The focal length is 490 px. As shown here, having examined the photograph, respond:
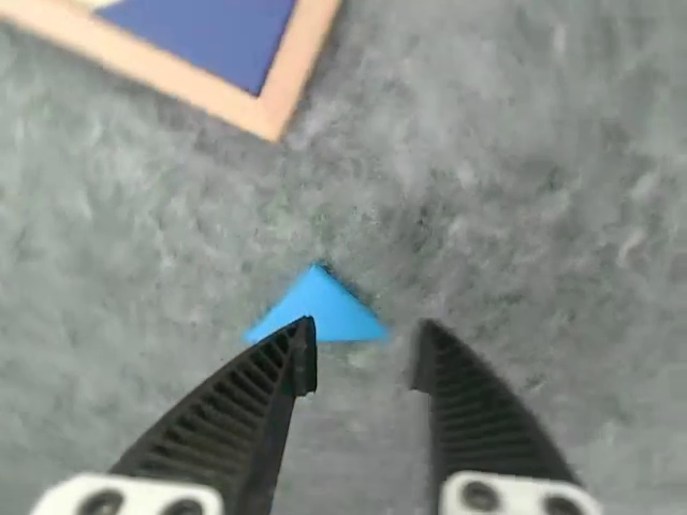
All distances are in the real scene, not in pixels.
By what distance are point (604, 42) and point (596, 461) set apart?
0.15 m

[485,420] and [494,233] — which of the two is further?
[494,233]

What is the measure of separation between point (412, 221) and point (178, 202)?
0.07 m

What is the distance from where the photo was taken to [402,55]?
15.1 centimetres

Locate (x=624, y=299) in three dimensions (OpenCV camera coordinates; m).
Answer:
(0.103, 0.017, 0.177)

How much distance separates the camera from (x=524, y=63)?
15.5cm

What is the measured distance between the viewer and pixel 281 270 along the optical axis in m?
0.16

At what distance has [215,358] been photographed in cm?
16.4

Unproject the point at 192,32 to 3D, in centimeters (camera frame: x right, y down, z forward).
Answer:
(-4.0, -6.1, 13.6)

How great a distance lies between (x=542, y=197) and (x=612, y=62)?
0.05 meters

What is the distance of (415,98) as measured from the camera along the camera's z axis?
0.15 metres

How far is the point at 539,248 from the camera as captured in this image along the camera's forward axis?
16.9 cm

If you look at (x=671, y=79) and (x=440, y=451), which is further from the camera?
(x=671, y=79)

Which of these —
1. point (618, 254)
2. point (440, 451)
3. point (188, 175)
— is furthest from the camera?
point (618, 254)

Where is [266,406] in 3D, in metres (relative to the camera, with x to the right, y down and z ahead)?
(-0.014, 0.031, 0.097)

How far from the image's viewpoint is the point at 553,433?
0.611 feet

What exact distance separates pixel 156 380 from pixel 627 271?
0.17m

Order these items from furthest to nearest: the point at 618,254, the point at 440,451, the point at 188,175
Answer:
the point at 618,254 > the point at 188,175 > the point at 440,451

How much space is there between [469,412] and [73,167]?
0.13 metres

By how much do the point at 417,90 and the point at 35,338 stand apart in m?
0.14

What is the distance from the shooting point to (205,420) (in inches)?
3.62

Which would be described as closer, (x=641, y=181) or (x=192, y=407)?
(x=192, y=407)

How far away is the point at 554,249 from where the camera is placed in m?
0.17
